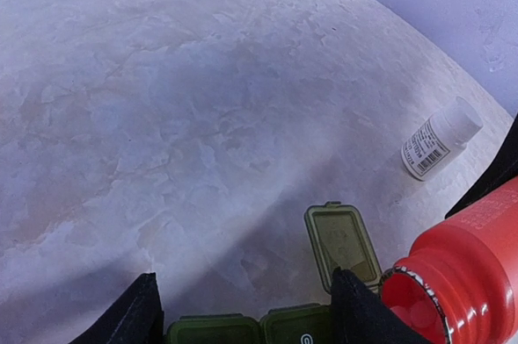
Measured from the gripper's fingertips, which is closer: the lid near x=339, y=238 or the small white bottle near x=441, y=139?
the lid
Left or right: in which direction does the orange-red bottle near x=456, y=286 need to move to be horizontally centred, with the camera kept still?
left
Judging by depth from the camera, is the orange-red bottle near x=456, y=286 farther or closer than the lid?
closer
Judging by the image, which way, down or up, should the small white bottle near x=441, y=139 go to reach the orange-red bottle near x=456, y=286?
down
